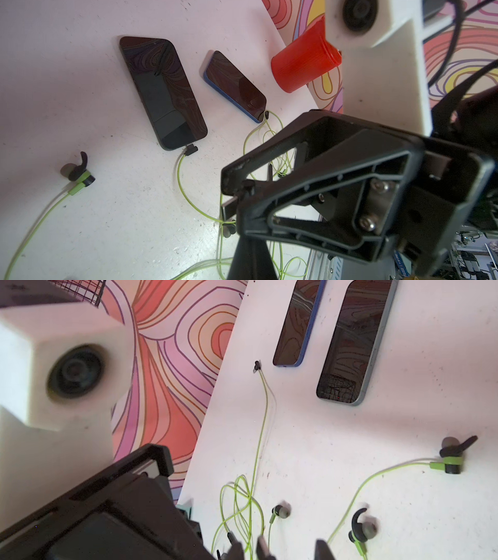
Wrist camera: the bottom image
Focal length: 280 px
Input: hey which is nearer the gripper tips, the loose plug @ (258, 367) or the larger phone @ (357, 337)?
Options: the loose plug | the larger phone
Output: the larger phone
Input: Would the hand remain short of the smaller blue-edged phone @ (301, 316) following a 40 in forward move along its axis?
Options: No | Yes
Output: No
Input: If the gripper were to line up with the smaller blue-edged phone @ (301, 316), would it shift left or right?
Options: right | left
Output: right
